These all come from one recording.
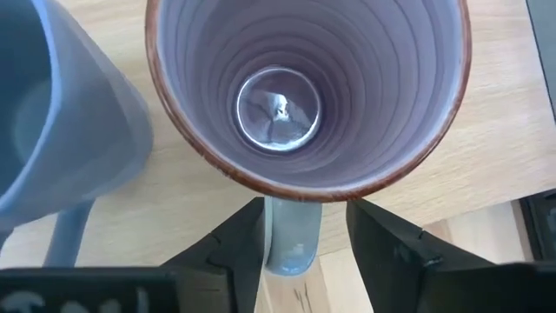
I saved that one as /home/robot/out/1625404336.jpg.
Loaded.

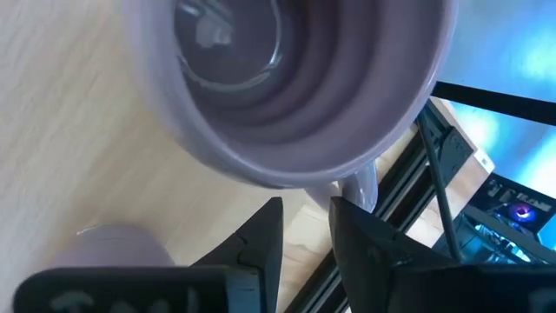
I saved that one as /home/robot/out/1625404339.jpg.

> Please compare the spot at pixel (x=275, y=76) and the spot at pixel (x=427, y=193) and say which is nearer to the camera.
spot at pixel (x=275, y=76)
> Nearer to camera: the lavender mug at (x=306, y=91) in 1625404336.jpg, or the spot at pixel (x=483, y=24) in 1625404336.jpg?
lavender mug at (x=306, y=91) in 1625404336.jpg
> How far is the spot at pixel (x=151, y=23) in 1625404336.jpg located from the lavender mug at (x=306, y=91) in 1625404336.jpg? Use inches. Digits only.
4.0
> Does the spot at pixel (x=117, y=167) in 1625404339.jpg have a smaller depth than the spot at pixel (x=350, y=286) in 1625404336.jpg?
Yes.
